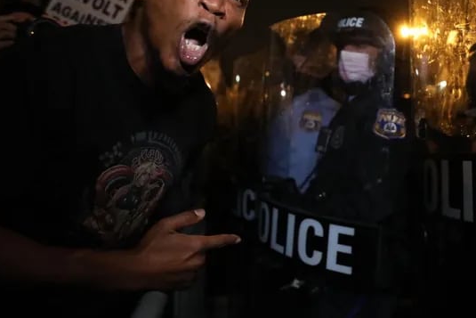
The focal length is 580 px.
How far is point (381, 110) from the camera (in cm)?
156.1
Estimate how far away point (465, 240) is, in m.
1.094
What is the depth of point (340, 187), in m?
1.553
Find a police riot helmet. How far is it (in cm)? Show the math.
Location: (369, 36)
Edges: (345, 12), (391, 98)
Size in pixels = √((391 - 345)² + (98 - 12)²) = 98 px
Physical size ≈ 28.8 cm
Distance from the camera = focal length · physical size / size in pixels = 580 · 28.8 / 98 = 170.4 cm
